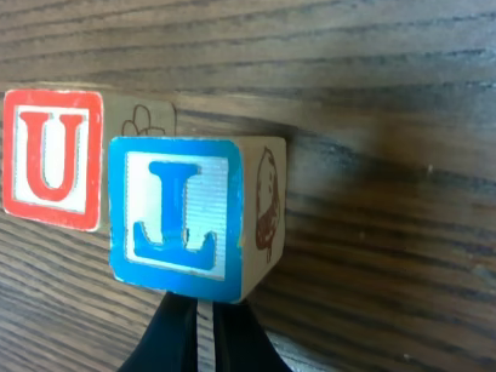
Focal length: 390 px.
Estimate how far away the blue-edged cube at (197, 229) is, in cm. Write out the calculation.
Real size: about 3.0 cm
Endpoints: (197, 138), (197, 297)
Size in pixels = 297 - 138 = 159 px
Distance from the camera = focal length * real size / size in pixels = 390 * 3.0 / 159 = 7.4 cm
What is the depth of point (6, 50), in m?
0.137
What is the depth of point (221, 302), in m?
0.072
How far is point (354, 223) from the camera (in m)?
0.091
